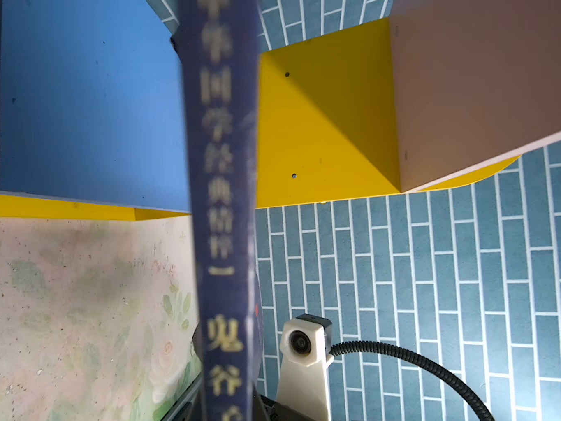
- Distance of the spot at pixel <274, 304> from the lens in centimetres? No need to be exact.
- Approximately 75 cm.
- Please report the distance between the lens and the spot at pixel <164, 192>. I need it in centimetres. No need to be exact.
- Approximately 28 cm.
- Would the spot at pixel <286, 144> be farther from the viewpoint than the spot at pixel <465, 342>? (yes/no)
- No.
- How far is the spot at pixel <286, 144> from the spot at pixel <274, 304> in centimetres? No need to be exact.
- Approximately 49 cm.
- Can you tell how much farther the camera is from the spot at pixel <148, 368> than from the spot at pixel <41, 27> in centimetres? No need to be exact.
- Approximately 28 cm.
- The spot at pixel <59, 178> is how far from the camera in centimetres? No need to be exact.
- Approximately 16 cm.
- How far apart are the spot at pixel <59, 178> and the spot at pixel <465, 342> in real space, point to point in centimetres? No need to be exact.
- Approximately 81 cm.
